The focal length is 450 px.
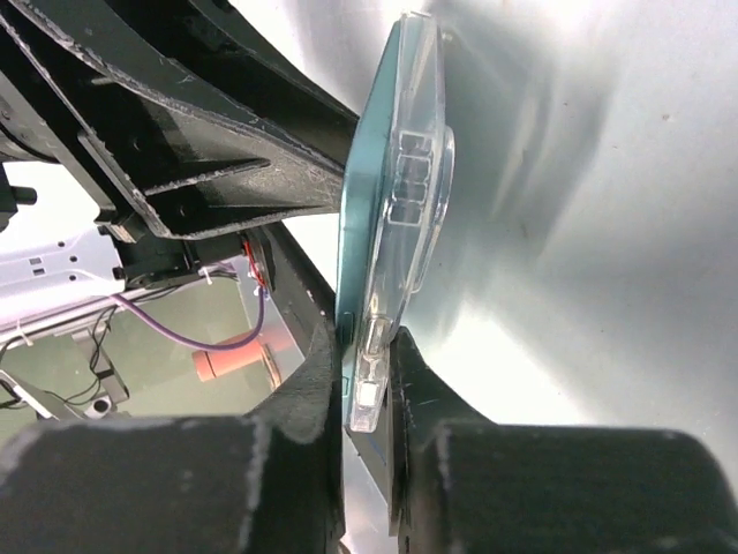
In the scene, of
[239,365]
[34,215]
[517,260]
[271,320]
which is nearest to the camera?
[517,260]

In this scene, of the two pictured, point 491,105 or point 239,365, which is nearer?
point 491,105

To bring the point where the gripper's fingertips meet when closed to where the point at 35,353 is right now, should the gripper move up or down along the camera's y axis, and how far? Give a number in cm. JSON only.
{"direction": "down", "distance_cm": 11.6}

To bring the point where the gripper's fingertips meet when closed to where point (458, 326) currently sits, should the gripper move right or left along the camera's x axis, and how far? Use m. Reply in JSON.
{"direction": "right", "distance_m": 0.034}

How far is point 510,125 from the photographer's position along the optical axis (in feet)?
0.374

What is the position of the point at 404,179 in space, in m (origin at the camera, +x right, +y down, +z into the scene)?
(0.006, -0.021, 0.093)

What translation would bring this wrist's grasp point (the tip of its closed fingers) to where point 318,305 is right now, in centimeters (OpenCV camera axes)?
(-4.3, 0.3, 21.4)

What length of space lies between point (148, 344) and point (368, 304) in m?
1.156

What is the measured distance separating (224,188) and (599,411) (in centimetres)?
14.6

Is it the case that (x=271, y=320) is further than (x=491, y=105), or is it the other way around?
(x=271, y=320)

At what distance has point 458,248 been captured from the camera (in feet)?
0.508

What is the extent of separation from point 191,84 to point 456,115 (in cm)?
8.2

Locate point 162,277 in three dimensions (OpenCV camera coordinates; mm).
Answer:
(-228, -3, 482)

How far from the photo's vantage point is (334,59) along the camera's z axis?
0.192 metres

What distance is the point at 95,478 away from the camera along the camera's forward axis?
3.2cm

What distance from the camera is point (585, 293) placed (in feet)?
0.362

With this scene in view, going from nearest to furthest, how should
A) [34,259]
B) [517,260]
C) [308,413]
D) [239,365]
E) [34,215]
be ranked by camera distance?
[308,413] < [517,260] < [34,259] < [34,215] < [239,365]

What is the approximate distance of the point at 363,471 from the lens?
16.26 inches

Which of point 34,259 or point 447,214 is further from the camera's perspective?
point 34,259

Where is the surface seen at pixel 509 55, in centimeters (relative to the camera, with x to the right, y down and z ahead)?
(3.2, -5.3, 10.7)

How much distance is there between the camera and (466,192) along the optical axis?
0.460 ft

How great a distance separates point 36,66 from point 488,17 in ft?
0.422

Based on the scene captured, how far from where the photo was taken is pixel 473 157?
0.432 ft

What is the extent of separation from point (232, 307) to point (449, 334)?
110.6 centimetres

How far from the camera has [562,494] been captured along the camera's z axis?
0.102ft

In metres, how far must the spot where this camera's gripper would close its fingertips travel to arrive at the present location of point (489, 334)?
0.042

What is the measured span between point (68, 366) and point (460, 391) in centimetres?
91.8
